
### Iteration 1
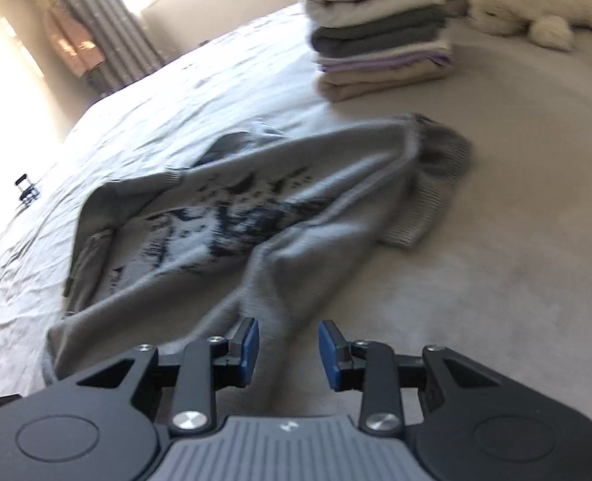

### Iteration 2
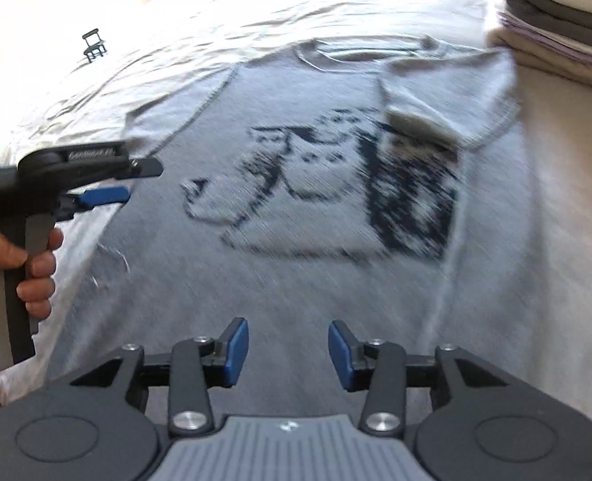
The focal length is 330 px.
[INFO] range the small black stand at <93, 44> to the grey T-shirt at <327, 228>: 1167 millimetres
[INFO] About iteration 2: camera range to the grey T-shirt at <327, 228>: 222 millimetres
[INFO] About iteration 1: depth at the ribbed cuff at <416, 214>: 209 millimetres
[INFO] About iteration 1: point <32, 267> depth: 391 millimetres
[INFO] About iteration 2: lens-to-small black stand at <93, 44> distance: 832 millimetres
